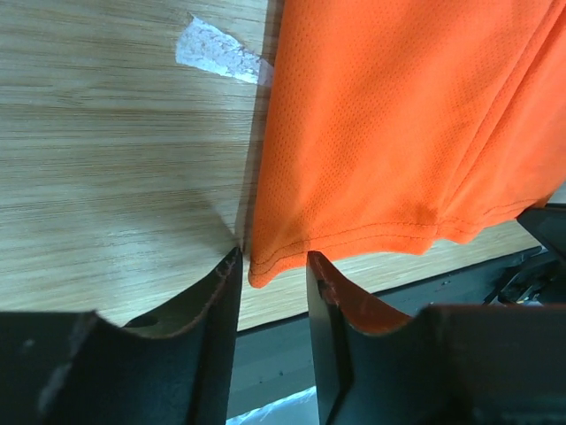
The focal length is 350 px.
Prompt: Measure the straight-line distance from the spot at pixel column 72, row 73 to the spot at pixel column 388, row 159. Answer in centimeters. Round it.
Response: 12 cm

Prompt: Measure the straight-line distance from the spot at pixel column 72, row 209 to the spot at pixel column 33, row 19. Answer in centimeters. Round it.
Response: 5 cm

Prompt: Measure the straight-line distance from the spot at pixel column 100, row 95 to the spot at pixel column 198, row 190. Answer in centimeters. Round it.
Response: 4 cm

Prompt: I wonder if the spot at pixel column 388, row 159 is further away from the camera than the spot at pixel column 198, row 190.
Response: Yes

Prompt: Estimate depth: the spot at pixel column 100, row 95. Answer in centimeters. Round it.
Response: 9 cm

